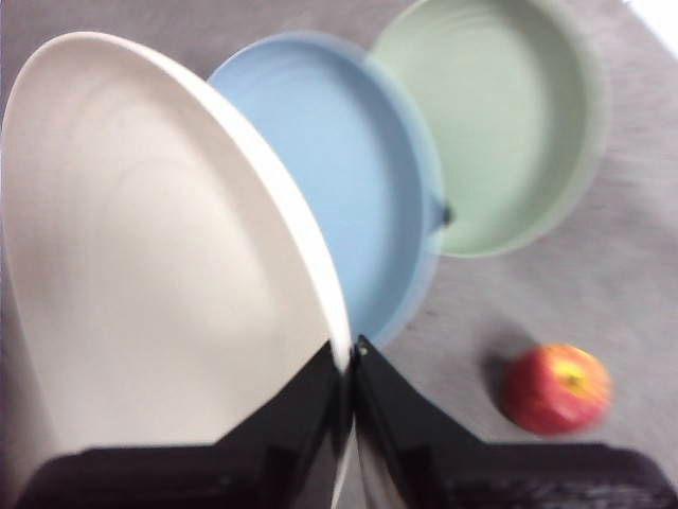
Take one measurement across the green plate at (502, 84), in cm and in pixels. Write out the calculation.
Physical span ≈ 12.5 cm
Opposite edges: (434, 137), (594, 79)
Span in pixels = √((594 − 434)² + (137 − 79)²) = 170 px
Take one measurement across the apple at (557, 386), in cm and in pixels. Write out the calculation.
Physical span ≈ 6.6 cm
Opposite edges: (557, 344), (557, 433)
Span in pixels = 433 − 344 = 89 px
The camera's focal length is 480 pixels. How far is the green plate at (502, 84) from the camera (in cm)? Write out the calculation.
Depth = focal length × physical span / span in pixels = 480 × 12.5 / 170 = 35.3 cm
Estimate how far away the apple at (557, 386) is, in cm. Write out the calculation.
Depth = focal length × physical span / span in pixels = 480 × 6.6 / 89 = 35.6 cm
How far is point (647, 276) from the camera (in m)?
0.501
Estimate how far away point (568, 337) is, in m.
0.442
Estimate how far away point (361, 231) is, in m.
0.301
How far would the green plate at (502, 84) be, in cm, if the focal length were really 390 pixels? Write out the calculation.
Depth = focal length × physical span / span in pixels = 390 × 12.5 / 170 = 28.7 cm
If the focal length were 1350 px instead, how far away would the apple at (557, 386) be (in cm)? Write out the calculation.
Depth = focal length × physical span / span in pixels = 1350 × 6.6 / 89 = 100.1 cm
